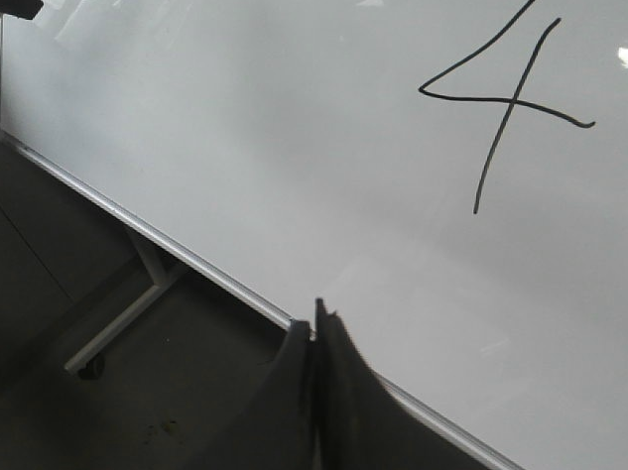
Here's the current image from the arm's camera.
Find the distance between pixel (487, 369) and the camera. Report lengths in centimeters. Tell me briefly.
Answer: The distance from the camera to pixel (487, 369) is 40.1 cm.
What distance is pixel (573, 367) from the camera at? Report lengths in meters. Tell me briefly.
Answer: Pixel (573, 367) is at a depth of 0.363 m.
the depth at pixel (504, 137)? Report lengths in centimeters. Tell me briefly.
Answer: The z-distance from the camera to pixel (504, 137) is 35.3 cm.
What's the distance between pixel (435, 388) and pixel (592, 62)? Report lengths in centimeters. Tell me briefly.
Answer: The estimated distance from pixel (592, 62) to pixel (435, 388) is 28.1 cm.
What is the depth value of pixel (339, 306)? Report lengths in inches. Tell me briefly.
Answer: The camera sees pixel (339, 306) at a depth of 18.5 in.
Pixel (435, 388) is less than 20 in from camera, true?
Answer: yep
